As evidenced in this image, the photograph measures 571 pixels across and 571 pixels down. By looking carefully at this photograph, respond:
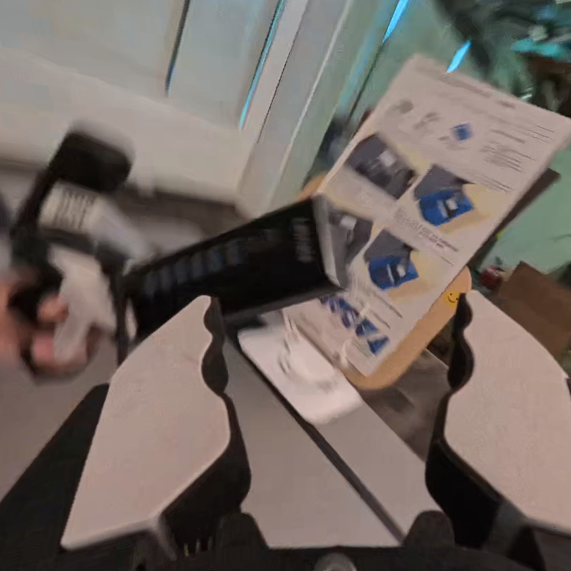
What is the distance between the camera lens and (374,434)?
0.642 meters

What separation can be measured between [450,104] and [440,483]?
61.8cm

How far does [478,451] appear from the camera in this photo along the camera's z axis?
6.4cm

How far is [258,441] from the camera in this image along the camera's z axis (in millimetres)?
536

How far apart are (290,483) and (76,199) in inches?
16.01

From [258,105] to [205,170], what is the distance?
0.762 meters

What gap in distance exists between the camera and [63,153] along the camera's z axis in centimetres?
30.8

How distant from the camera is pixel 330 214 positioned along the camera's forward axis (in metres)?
0.194

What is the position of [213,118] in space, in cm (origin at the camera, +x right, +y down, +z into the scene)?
(-55.8, -139.3, 346.2)

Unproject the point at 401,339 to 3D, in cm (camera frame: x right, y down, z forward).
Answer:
(16.8, 7.8, 51.7)

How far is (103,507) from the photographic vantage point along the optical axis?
0.065 m

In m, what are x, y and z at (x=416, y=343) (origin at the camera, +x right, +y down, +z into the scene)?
(0.187, 0.082, 0.507)

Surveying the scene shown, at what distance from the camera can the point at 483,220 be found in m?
0.488

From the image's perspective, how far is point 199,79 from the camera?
3.276 metres

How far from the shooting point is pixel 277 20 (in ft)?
10.860

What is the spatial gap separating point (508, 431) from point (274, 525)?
45.4cm
